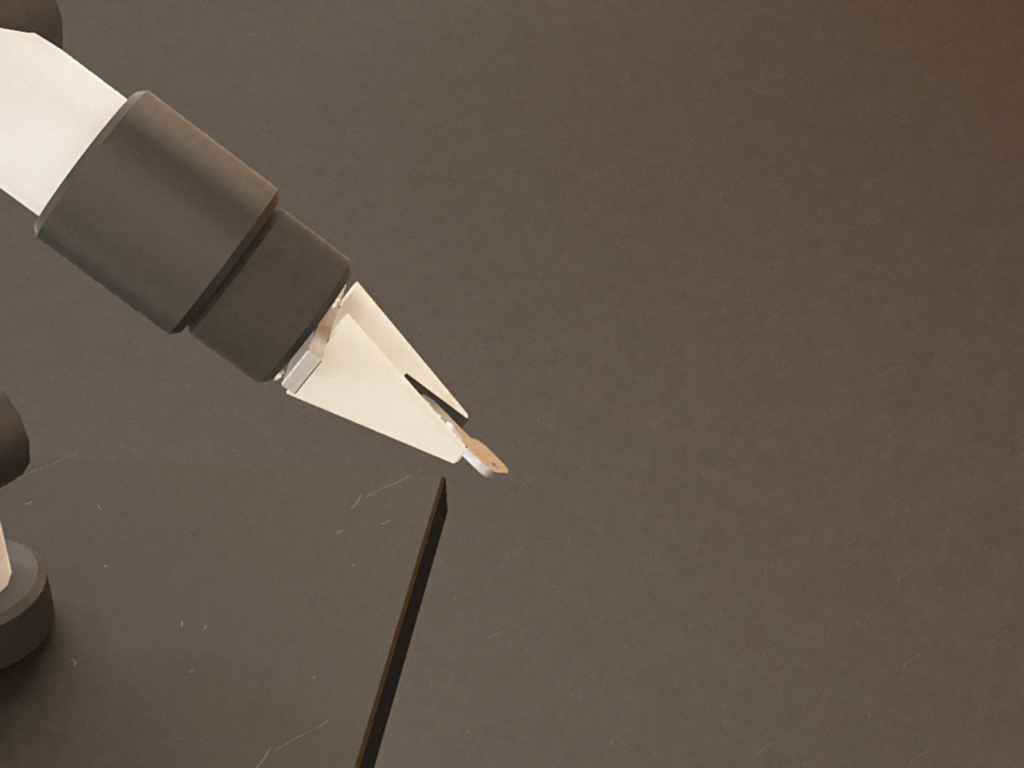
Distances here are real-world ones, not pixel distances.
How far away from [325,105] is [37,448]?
117.7 centimetres

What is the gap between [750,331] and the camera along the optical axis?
263.8 centimetres

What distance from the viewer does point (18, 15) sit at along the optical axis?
62.0 cm

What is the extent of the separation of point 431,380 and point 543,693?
1348mm

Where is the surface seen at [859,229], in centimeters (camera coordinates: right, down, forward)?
(55.2, -24.6, 290.0)

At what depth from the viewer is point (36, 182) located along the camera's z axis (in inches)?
24.43

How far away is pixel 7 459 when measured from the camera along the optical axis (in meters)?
0.935

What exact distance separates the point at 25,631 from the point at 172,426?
152.3cm

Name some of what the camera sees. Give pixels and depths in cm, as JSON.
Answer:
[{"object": "key", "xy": [473, 447], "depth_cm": 66.8}]

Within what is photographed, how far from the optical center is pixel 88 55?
12.038 feet

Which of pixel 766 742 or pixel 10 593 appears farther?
pixel 766 742

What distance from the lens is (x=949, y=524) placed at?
7.294ft

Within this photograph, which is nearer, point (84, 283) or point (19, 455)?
point (19, 455)

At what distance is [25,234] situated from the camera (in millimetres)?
2989

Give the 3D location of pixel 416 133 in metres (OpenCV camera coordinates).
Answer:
(-0.172, -0.451, 3.282)

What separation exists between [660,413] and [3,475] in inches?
62.58

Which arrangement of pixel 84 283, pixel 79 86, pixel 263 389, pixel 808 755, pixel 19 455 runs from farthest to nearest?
pixel 84 283, pixel 263 389, pixel 808 755, pixel 19 455, pixel 79 86

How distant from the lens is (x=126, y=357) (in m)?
2.637
